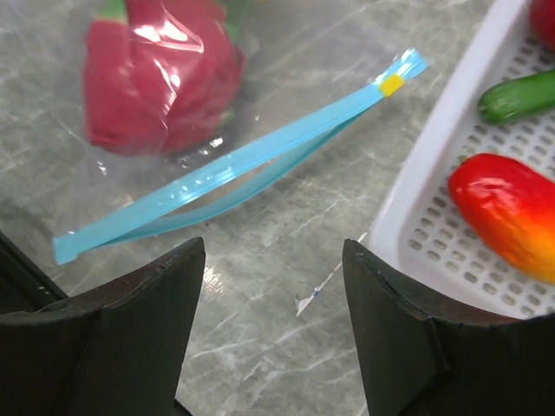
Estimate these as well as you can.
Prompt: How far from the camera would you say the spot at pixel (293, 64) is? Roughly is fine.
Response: 0.28m

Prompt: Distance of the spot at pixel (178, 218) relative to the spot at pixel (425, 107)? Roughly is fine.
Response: 0.22m

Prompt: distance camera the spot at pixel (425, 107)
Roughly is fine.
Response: 0.27m

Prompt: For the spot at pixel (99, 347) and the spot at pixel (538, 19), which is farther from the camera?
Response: The spot at pixel (538, 19)

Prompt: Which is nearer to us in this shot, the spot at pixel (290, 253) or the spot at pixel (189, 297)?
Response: The spot at pixel (189, 297)

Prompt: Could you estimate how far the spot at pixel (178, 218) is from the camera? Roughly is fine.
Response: 0.27m

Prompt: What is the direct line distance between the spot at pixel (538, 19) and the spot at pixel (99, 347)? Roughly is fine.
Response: 0.33m

